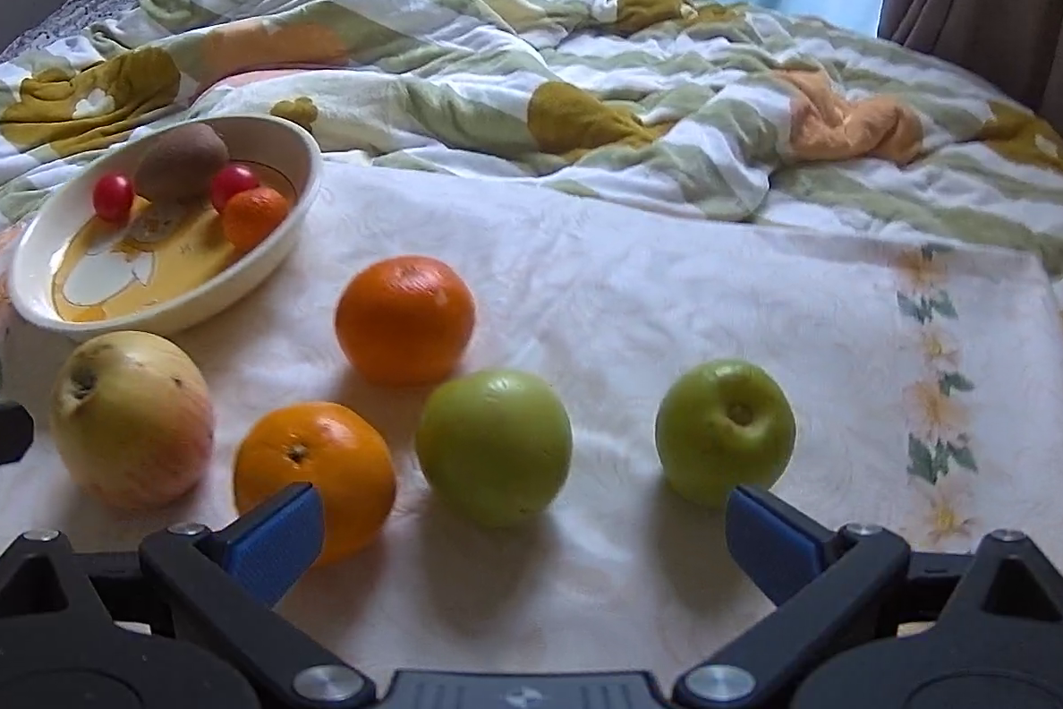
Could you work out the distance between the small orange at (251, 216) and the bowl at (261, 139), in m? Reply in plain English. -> Just about 0.097 metres.
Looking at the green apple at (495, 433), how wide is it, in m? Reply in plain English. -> roughly 0.051 metres
